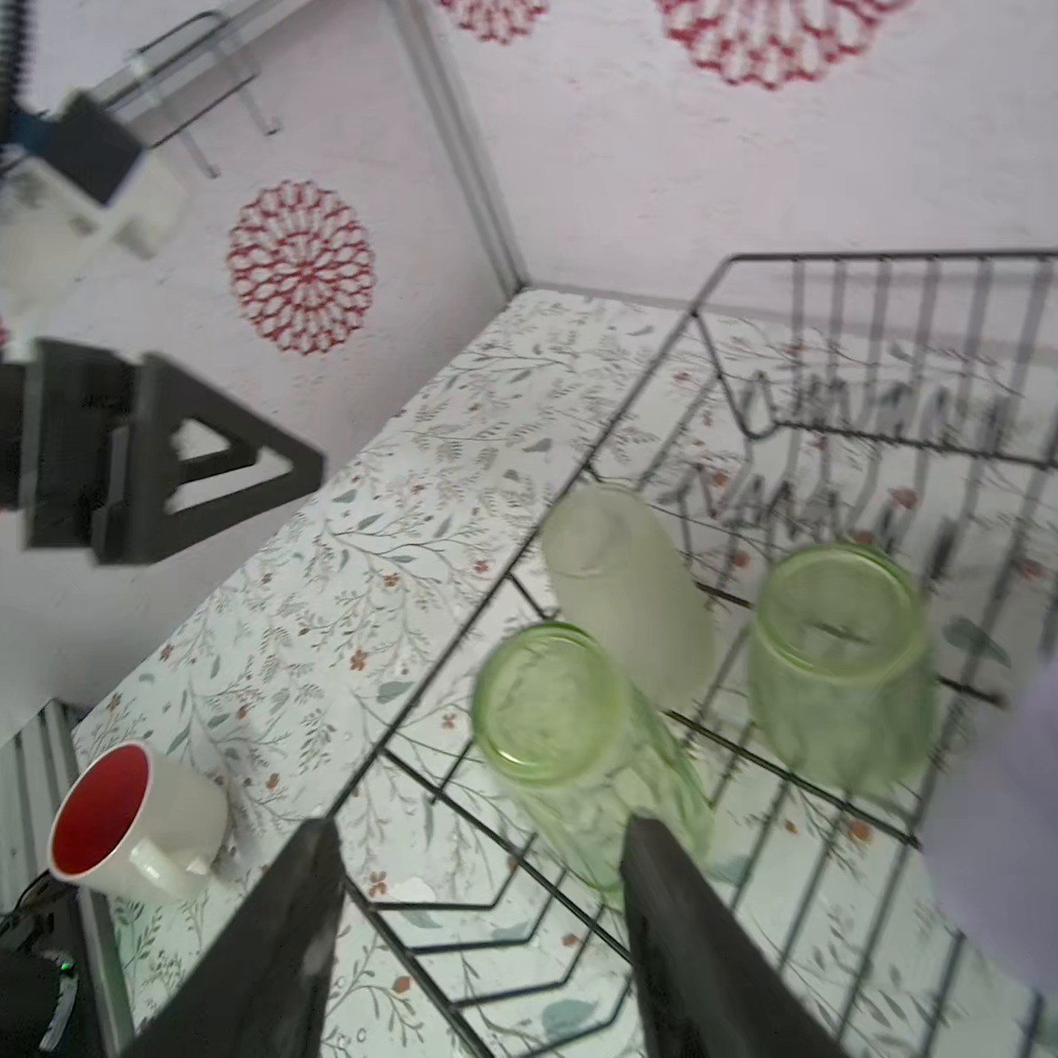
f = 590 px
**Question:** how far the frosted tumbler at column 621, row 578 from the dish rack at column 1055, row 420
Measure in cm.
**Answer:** about 32.9cm

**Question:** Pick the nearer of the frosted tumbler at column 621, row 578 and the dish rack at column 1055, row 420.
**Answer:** the frosted tumbler

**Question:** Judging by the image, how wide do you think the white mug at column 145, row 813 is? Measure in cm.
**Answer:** about 11.3cm

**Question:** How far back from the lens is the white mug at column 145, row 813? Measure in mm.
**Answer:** about 383mm

